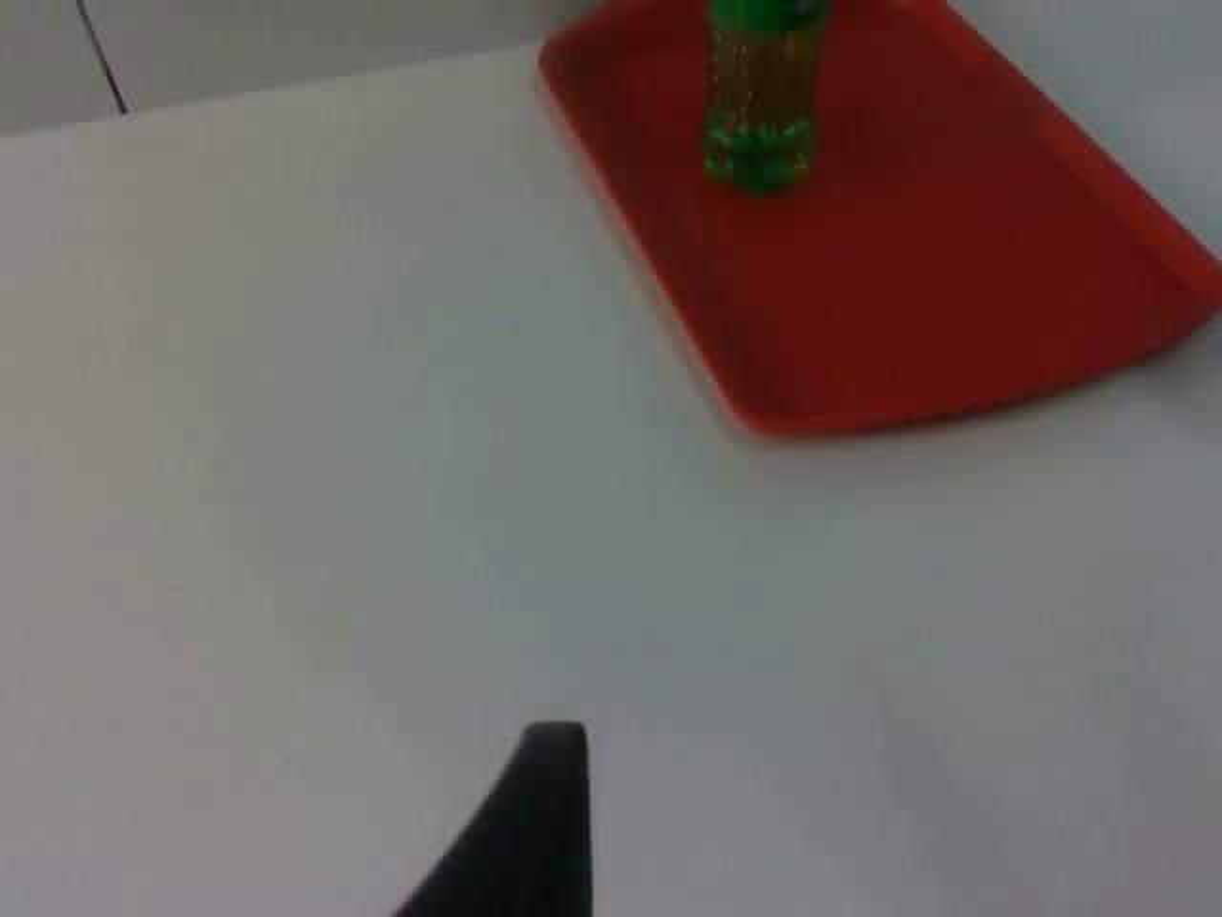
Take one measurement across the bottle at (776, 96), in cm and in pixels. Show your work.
Real size: about 5.1 cm
Opposite edges: (711, 94), (812, 98)
Size in the image = sqrt((812 - 711)^2 + (98 - 94)^2) = 101 px
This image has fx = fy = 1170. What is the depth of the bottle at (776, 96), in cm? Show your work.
Distance from the camera = focal length * real size / size in the image = 1170 * 5.1 / 101 = 59.1 cm
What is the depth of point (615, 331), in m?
0.57
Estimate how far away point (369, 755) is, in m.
0.43
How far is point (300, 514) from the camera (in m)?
0.50
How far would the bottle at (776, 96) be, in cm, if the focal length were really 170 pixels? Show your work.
Distance from the camera = focal length * real size / size in the image = 170 * 5.1 / 101 = 8.6 cm
